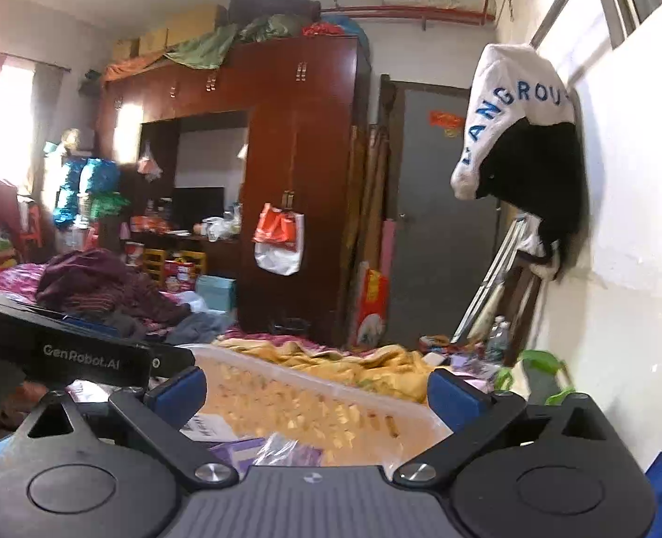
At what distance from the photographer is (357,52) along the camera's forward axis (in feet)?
6.965

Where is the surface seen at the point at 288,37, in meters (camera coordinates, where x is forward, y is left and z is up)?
(2.189, 0.301, 1.748)

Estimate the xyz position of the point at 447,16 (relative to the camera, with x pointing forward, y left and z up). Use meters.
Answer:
(2.235, -0.988, 2.121)

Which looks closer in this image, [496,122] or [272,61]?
[496,122]

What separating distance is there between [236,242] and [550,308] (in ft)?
6.824

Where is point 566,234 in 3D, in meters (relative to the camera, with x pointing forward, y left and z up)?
(0.975, -0.789, 0.127)

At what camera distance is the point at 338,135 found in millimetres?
2228

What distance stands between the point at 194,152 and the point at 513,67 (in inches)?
113.43

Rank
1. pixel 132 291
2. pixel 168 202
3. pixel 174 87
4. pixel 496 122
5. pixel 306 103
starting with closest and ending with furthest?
pixel 496 122 < pixel 132 291 < pixel 306 103 < pixel 174 87 < pixel 168 202

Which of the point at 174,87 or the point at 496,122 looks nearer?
the point at 496,122

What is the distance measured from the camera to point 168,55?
7.970 ft

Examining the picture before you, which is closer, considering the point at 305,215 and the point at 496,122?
the point at 496,122

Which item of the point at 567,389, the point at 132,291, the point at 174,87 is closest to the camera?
the point at 567,389

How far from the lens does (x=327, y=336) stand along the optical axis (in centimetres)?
240.4

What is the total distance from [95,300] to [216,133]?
2.331 metres

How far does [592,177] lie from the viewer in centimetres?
85.4

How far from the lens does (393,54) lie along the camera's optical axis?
2.511 metres

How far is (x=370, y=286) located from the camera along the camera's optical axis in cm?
245.4

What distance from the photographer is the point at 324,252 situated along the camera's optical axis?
2.351 m

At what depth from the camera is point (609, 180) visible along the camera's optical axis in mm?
747

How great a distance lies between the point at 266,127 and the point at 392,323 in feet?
5.610

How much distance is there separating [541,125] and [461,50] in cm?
196.2

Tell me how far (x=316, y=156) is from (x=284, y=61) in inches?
31.66
